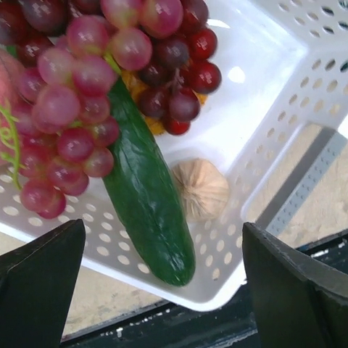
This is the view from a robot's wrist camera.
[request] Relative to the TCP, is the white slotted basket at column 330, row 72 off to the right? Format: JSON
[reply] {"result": true}
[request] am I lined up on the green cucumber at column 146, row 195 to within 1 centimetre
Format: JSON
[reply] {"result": false}
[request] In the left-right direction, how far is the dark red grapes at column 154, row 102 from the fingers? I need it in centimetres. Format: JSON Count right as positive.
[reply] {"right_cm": -0.8}
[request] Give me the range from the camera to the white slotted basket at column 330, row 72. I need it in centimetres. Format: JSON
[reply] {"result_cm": 20.9}
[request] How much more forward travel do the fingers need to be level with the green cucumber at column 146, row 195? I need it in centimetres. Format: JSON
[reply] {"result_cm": 3.4}
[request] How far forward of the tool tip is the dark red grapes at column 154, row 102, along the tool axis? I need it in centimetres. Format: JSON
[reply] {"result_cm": 8.5}
